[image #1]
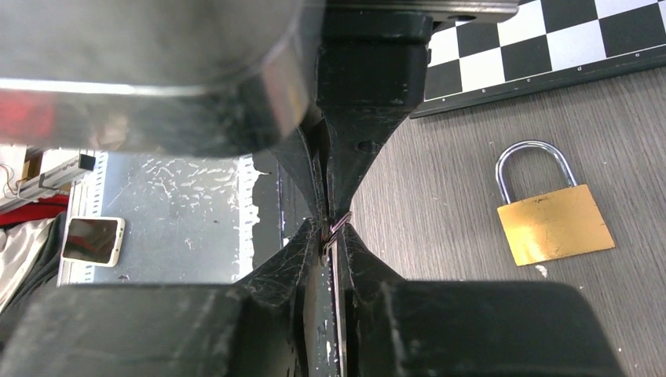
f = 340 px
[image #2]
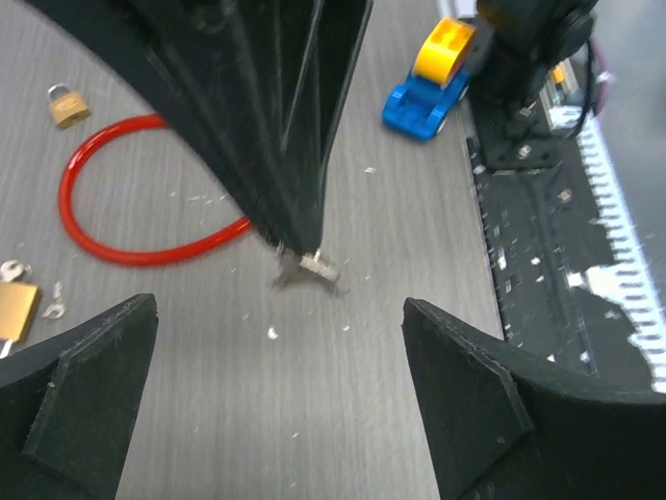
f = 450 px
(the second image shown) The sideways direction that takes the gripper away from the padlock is right.
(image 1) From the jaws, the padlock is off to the right as seen in the photo.
